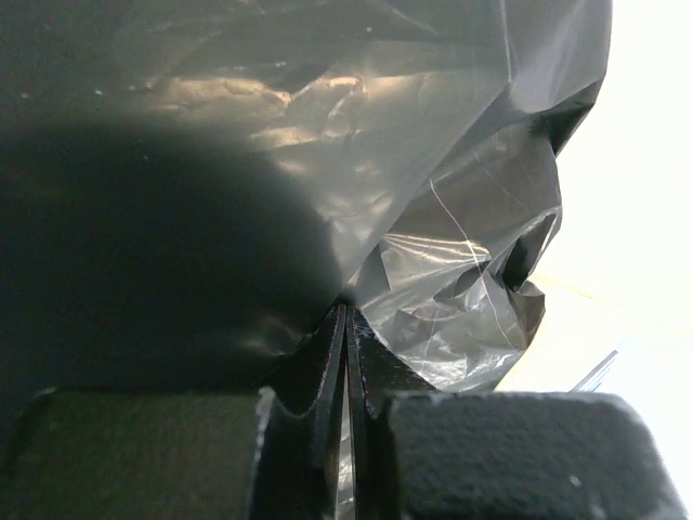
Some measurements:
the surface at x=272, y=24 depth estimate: 10.2 cm
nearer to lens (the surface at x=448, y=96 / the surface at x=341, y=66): The surface at x=341, y=66
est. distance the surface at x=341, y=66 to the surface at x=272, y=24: 2.3 cm
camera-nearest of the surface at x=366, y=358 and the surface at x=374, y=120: The surface at x=366, y=358
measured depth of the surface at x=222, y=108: 10.3 cm
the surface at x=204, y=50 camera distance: 9.5 cm
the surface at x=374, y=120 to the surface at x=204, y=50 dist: 5.3 cm
